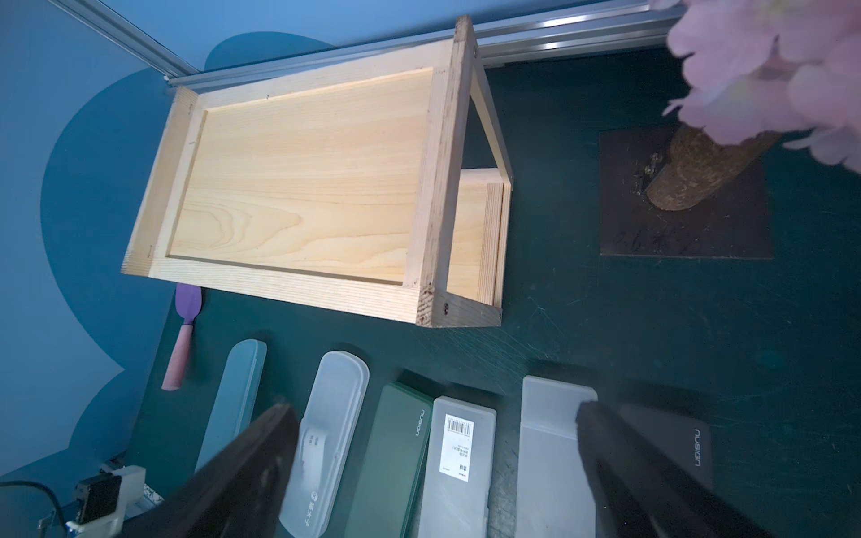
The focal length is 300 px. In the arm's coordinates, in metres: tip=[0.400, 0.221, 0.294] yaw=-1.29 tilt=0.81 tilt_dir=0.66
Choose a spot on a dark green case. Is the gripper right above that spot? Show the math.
Dark green case: pixel (381, 512)
Going straight down, the gripper lands at: (521, 373)
Error right in the image ≈ -0.166 m
Error up in the image ≈ -0.147 m
Image right, in the arm's axes = (cos(yaw), sin(yaw)) = (cos(-1.29), sin(-1.29)) = (0.277, -0.961)
Image up, in the arm's axes = (-sin(yaw), cos(yaw)) = (0.961, 0.277)
Move = error right × image right + error up × image up = -0.166 × (0.277, -0.961) + (-0.147) × (0.961, 0.277) = (-0.187, 0.119) m
Target = tip + move = (0.400, 0.221) + (-0.187, 0.119) = (0.213, 0.340) m
Length of the move = √((-0.187)² + 0.119²) = 0.222 m
Lined up (within 0.02 m)? 0.222 ≥ 0.02, so no
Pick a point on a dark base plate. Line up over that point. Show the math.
Dark base plate: pixel (722, 228)
Going straight down, the gripper lands at: (521, 373)
Error right in the image ≈ 0.205 m
Error up in the image ≈ 0.133 m
Image right, in the arm's axes = (cos(yaw), sin(yaw)) = (cos(-1.29), sin(-1.29)) = (0.277, -0.961)
Image up, in the arm's axes = (-sin(yaw), cos(yaw)) = (0.961, 0.277)
Move = error right × image right + error up × image up = 0.205 × (0.277, -0.961) + 0.133 × (0.961, 0.277) = (0.185, -0.160) m
Target = tip + move = (0.400, 0.221) + (0.185, -0.160) = (0.585, 0.061) m
Length of the move = √(0.185² + (-0.160)²) = 0.245 m
Lined up to begin with (within 0.02 m)? 0.245 ≥ 0.02, so no
